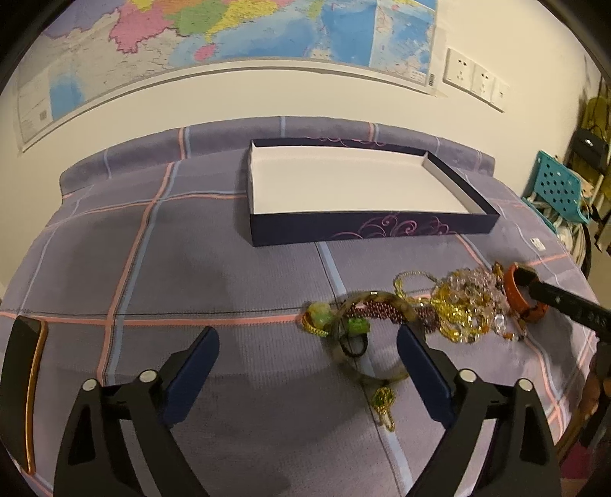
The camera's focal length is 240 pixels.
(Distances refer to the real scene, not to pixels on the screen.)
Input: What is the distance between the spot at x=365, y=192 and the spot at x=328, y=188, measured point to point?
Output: about 44 mm
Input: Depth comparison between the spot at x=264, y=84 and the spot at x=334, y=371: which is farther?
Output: the spot at x=264, y=84
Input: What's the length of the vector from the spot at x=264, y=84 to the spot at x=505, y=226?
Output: about 446 mm
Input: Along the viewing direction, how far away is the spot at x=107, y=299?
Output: about 135 mm
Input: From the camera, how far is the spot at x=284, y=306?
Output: about 153 mm
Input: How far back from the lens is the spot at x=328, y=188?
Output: about 258 mm
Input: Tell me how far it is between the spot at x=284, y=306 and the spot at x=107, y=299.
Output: about 145 mm
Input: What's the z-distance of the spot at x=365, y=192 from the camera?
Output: about 262 mm
